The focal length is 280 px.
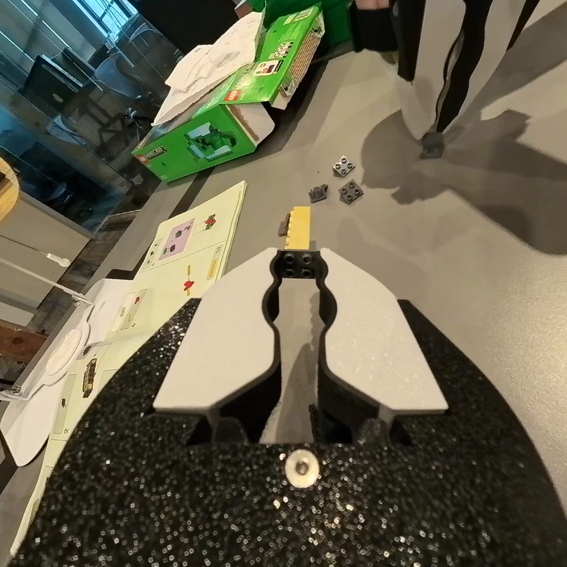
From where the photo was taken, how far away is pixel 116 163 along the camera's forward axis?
3.05 metres

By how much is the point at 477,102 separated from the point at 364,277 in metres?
0.23

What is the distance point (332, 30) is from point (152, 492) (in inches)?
23.05

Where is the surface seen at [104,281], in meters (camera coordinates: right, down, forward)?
(-0.284, -0.004, 0.474)

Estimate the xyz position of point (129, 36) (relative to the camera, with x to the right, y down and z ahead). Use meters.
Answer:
(-1.682, -2.739, 3.116)

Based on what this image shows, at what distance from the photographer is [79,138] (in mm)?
3230

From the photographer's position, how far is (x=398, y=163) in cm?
23.5

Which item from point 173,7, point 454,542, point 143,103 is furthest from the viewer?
point 143,103

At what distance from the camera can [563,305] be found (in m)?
0.13

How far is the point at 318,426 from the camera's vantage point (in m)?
0.17

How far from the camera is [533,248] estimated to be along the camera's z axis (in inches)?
5.71

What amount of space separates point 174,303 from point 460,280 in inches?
10.82

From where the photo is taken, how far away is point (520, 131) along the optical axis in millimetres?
183

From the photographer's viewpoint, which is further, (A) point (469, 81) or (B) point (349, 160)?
(B) point (349, 160)

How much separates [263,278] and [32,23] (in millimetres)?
6599

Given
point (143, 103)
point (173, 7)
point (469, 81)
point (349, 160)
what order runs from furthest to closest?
point (143, 103) → point (173, 7) → point (349, 160) → point (469, 81)

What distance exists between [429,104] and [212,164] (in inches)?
14.18

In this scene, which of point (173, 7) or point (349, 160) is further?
point (173, 7)

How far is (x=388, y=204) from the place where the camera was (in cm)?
21.9

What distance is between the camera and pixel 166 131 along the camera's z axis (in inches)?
17.45

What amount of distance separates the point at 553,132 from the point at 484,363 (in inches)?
6.32

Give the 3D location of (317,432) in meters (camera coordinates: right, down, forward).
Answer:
(0.021, 0.085, 0.166)

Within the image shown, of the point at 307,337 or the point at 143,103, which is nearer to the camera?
the point at 307,337
